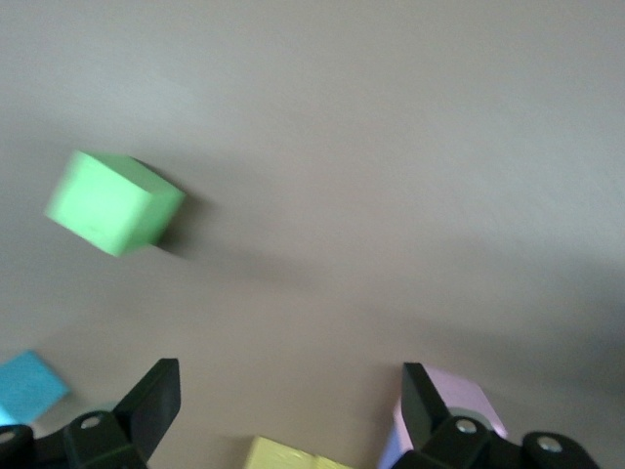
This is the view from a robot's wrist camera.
How big is the sideways gap from the hand to the green block seen at (112,202), and which way?
14.6 cm to the left
Would you say the yellow block seen at (293,454) is less than 63 cm from the gripper's fingertips?
yes
How far in front of the end effector tip, along its axis, is the green block seen at (112,202)?
13.2 cm
